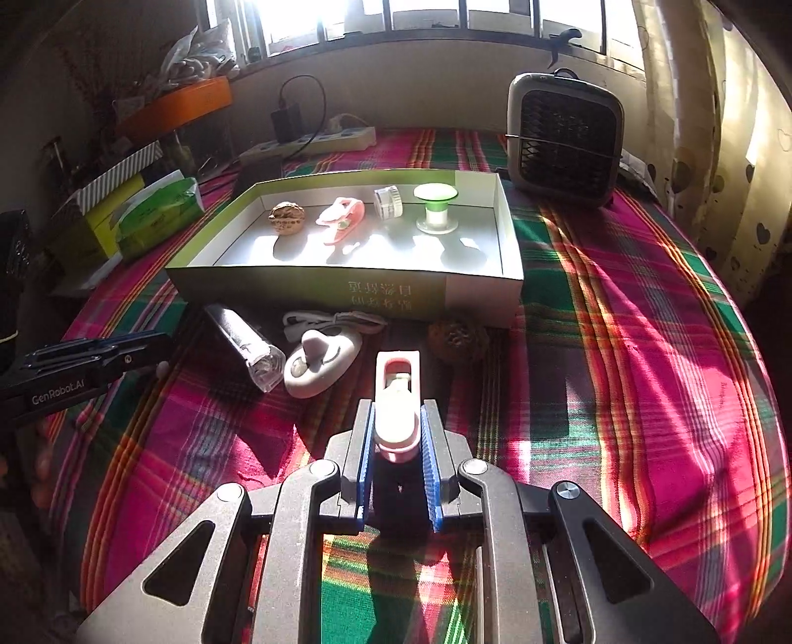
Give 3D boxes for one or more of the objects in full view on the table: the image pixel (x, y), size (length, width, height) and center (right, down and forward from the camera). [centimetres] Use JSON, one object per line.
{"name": "white plastic device", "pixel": [321, 359], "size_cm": [4.1, 2.4, 2.6], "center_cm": [-3.3, 2.1, 13.9]}

